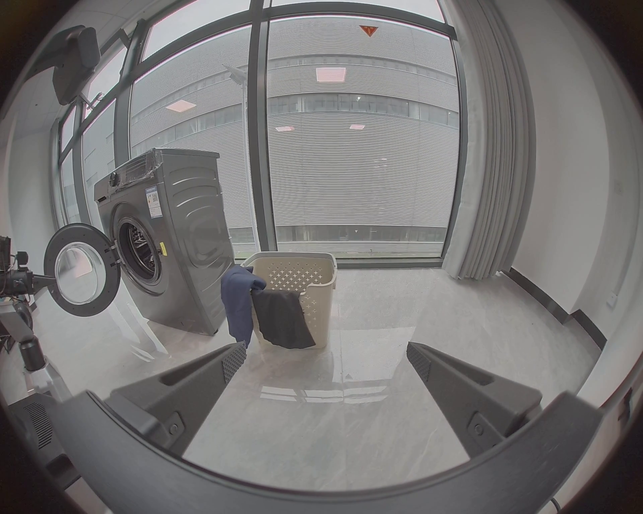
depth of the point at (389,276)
About 4.0 ft

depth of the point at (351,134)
About 3.3 ft

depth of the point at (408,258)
About 4.5 ft

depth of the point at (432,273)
About 4.0 ft

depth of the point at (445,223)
About 4.1 ft

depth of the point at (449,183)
About 3.6 ft

